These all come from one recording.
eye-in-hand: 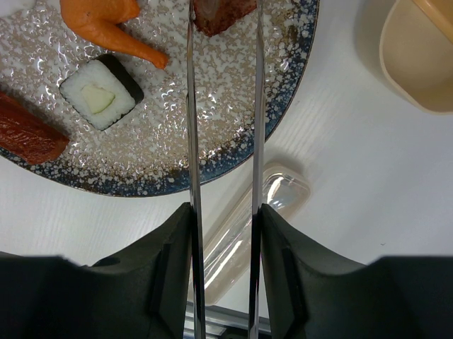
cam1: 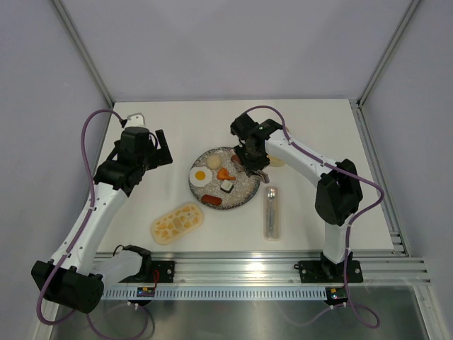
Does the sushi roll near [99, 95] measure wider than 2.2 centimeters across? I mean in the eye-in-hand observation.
Yes

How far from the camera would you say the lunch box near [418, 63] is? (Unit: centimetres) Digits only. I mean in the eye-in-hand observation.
21.1

